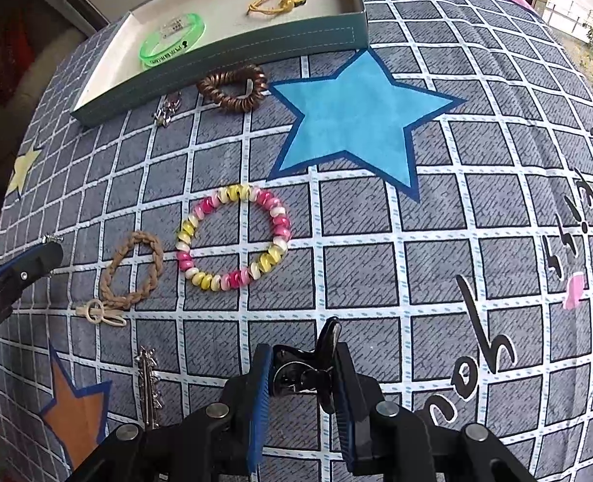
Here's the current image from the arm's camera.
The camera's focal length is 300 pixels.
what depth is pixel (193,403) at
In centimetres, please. 15.6 centimetres
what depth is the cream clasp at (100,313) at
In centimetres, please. 18.8 centimetres
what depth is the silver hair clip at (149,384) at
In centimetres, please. 16.0 centimetres
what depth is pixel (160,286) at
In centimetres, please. 18.1 centimetres
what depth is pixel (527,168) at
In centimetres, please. 14.4 centimetres
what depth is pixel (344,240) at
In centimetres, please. 16.1 centimetres
